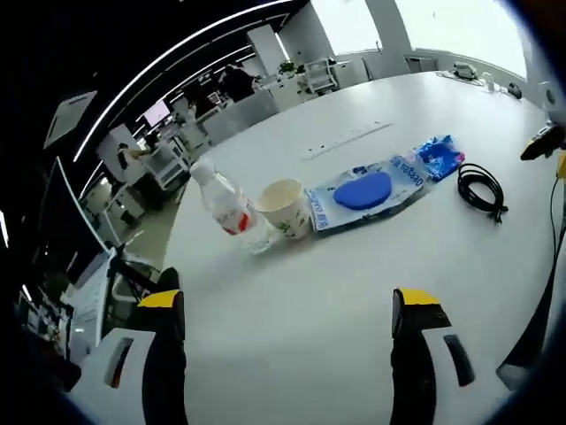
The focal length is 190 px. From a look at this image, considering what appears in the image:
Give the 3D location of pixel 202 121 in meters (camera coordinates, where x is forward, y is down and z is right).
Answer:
(2.128, -1.191, -1.164)

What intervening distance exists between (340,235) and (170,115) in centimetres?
368.6

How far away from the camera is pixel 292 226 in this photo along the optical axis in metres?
0.275

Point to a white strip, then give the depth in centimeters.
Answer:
(347, 141), 45.7 centimeters

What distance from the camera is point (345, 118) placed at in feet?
1.858

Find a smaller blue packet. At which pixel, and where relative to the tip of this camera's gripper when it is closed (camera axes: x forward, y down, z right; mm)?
(437, 155), offset (155, -162, 307)

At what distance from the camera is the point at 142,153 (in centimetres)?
209.6

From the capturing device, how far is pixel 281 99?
2.724 metres

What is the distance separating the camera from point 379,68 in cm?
101.4

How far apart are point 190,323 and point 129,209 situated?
4210 mm

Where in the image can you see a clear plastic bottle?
(227, 206)

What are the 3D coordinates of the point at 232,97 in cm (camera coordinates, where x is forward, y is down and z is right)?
(225.2, -161.2, -80.8)

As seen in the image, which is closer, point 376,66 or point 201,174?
point 201,174

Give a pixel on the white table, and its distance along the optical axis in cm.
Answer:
(292,328), 20.4 cm

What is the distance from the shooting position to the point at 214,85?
2453 mm

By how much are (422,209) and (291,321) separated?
256 mm

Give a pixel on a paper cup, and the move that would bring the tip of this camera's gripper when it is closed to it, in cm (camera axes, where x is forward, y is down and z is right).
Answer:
[285,209], offset (12.6, -5.2, -0.2)

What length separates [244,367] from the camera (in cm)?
17.8

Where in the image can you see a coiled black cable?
[479, 187]

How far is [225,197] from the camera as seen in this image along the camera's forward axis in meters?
0.235

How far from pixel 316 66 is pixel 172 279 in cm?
346.1

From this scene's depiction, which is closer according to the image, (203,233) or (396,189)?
(396,189)

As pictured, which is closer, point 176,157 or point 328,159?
point 328,159
